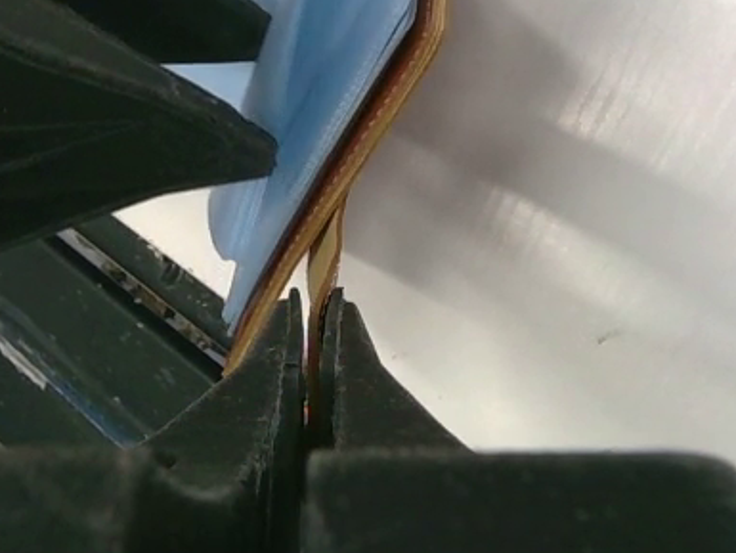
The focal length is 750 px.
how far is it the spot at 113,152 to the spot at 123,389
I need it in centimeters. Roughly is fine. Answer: 18
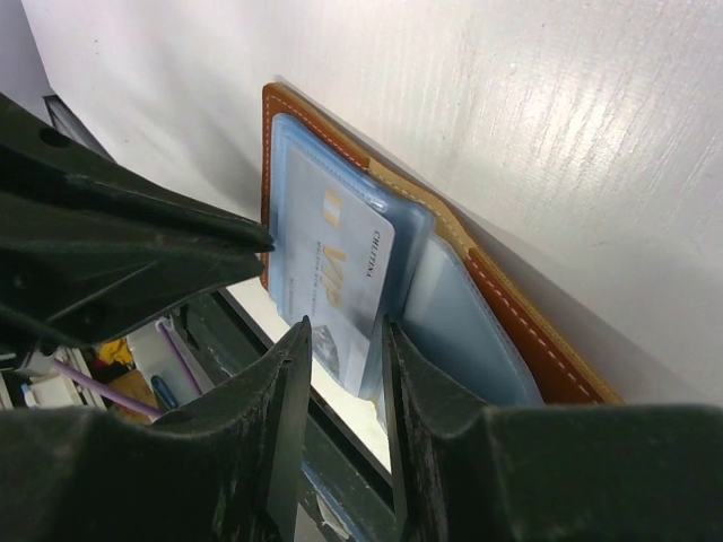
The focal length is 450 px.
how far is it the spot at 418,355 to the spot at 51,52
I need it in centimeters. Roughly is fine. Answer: 52
